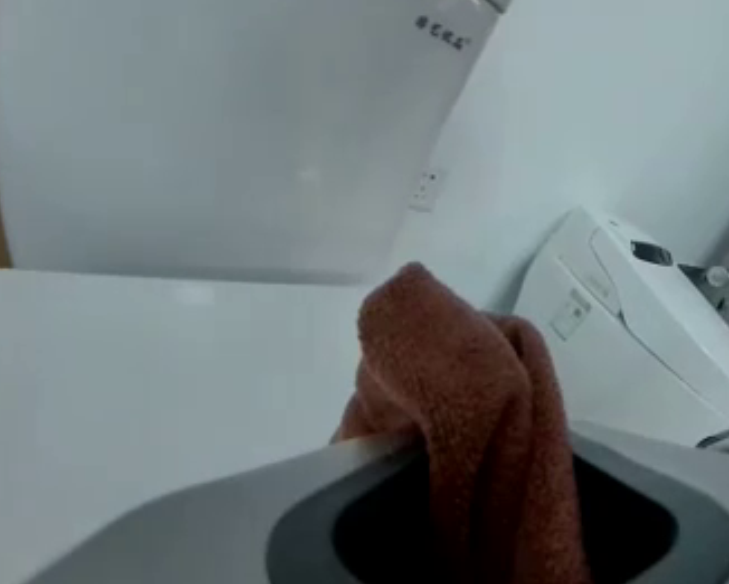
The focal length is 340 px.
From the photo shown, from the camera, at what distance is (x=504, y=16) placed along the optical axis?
0.370m

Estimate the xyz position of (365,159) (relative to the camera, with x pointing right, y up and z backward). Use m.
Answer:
(-0.003, 0.105, -0.267)

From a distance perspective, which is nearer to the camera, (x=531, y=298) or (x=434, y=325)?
(x=434, y=325)

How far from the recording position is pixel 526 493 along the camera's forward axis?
6.8 centimetres

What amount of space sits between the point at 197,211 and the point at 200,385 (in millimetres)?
123

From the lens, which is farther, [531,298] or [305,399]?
[531,298]

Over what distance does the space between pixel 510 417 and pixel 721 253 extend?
114.29 inches

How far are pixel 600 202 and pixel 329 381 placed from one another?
33.28 inches

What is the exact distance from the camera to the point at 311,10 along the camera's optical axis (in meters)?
0.183

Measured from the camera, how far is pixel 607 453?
6.5 cm

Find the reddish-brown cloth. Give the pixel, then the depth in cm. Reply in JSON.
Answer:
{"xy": [455, 365], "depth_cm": 8.2}

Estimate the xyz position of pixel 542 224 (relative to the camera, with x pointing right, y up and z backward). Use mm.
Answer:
(411, 160, -710)

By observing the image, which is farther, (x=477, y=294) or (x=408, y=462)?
(x=477, y=294)

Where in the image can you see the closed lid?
(99, 410)

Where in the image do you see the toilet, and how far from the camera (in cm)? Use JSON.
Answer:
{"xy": [233, 54], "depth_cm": 19.3}

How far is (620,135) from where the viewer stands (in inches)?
22.56

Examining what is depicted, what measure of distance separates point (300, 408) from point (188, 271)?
0.149 meters

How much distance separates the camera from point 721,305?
49.31 inches

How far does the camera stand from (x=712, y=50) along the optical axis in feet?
1.392

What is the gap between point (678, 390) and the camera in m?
0.398
